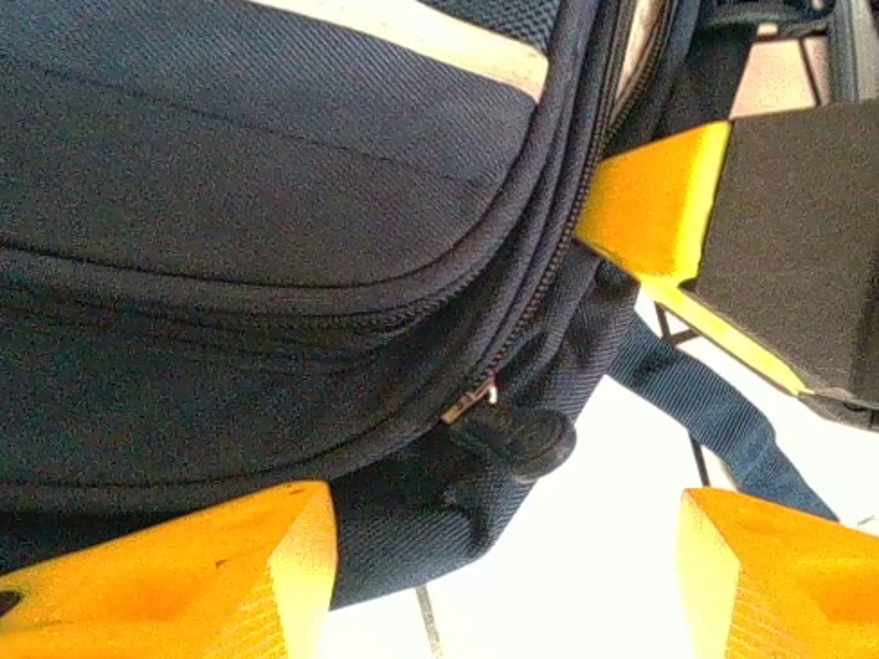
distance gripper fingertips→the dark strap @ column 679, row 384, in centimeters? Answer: About 14.8 centimeters from the dark strap @ column 679, row 384.
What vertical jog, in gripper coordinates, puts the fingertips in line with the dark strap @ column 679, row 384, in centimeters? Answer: The gripper should go 6.5 centimeters down.
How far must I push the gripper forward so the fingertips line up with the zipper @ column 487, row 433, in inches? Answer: Approx. 1.5 inches.
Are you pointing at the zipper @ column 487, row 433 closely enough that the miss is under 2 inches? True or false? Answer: true
